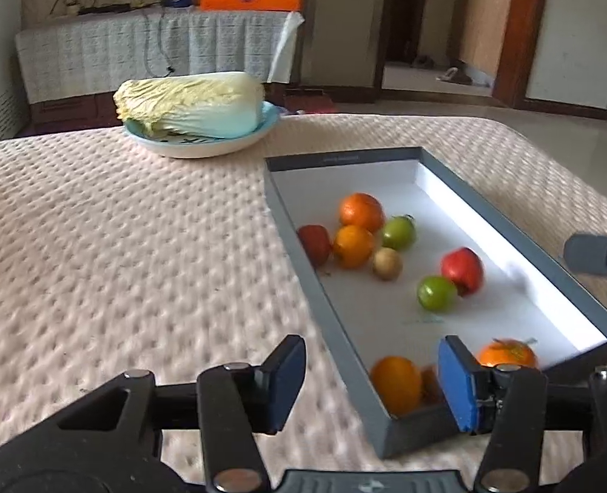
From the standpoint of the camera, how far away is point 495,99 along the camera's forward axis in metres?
2.681

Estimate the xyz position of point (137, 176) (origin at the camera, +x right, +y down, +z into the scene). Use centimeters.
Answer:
(-18.8, -7.6, 48.1)

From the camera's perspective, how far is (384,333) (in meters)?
0.295

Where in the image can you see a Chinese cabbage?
[190, 103]

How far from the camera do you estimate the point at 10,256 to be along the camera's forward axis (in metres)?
0.352

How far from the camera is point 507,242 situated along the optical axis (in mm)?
345

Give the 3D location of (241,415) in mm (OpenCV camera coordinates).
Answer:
(-13, 32, 82)

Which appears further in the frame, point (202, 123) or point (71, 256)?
point (202, 123)

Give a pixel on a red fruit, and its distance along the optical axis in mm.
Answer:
(462,271), 311 mm

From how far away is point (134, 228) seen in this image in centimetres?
39.6

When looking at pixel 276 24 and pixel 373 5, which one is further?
pixel 373 5

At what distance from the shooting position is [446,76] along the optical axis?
300.8cm

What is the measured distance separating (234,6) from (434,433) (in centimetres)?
179.1

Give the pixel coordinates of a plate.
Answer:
(205, 142)

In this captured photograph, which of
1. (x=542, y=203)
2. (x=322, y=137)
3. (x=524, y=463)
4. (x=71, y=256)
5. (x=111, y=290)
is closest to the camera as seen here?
(x=524, y=463)

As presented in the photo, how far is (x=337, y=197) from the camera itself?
0.443 metres

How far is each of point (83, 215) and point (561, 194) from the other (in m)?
0.540

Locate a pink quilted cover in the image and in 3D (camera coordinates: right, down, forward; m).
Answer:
[71,254], at (-0.204, 0.008, 0.361)

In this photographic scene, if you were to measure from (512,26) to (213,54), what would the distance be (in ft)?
6.173

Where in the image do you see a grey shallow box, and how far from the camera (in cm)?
(350, 352), 23.1 cm

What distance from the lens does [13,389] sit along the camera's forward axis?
239mm

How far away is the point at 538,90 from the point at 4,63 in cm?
298.0
